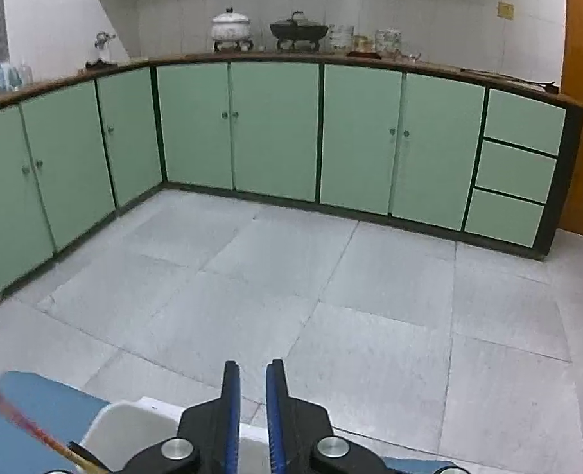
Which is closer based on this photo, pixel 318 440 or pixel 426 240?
pixel 318 440

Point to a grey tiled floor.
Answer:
[381, 295]

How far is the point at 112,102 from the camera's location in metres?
1.725

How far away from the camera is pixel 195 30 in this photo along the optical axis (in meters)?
2.308

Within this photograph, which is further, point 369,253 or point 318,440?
point 369,253

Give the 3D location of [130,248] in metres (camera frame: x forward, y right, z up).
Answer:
(1.687, -0.731, -0.044)

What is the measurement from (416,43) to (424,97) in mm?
604

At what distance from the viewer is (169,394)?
1.004 meters

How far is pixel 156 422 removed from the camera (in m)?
0.259

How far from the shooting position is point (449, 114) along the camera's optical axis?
1.564 m

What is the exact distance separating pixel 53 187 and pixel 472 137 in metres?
1.834

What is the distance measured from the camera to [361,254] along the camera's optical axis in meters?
1.683

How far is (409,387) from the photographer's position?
105.5 centimetres

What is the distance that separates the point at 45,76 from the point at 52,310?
4.609 feet

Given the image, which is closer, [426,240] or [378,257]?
[378,257]

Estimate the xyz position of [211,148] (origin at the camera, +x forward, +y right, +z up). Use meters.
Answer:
(2.073, -0.425, 0.487)

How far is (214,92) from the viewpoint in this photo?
6.257 feet

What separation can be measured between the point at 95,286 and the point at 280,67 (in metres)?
1.273

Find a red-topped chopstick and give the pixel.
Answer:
(27,421)
